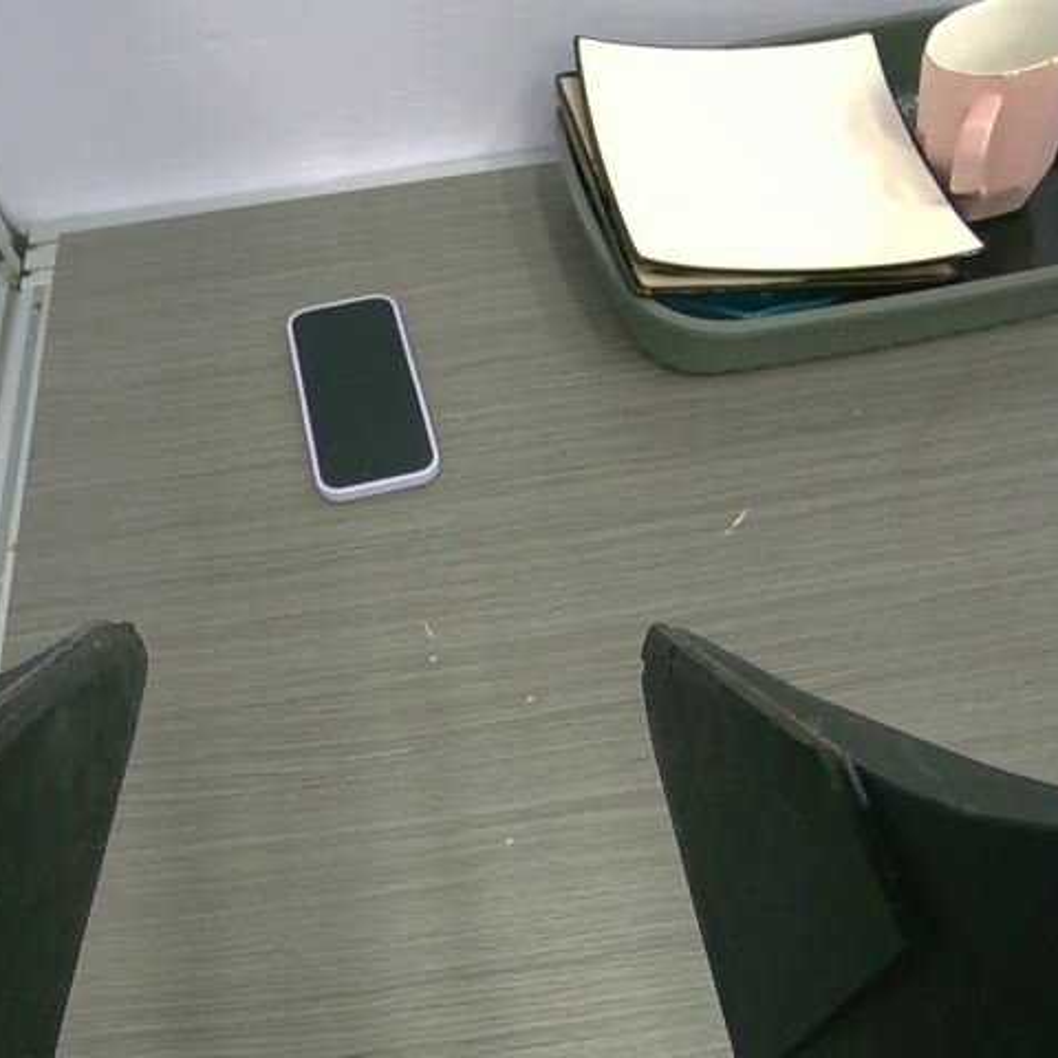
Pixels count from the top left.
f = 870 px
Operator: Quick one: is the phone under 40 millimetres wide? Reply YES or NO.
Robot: NO
